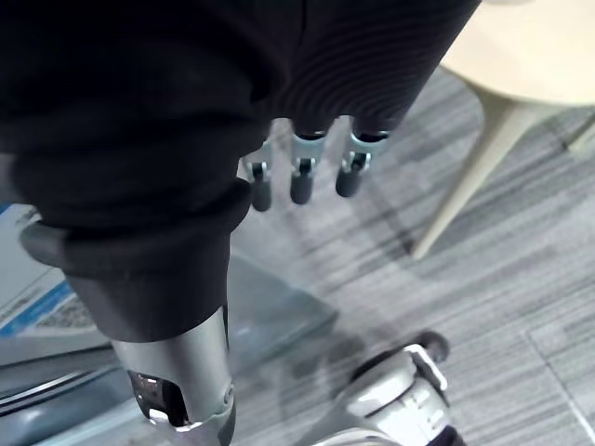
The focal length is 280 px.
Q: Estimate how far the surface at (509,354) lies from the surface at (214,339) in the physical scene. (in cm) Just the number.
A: 60.2
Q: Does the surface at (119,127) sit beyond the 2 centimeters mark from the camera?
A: yes
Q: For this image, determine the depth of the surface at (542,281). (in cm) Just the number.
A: 49.6
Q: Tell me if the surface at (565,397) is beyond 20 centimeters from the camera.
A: yes
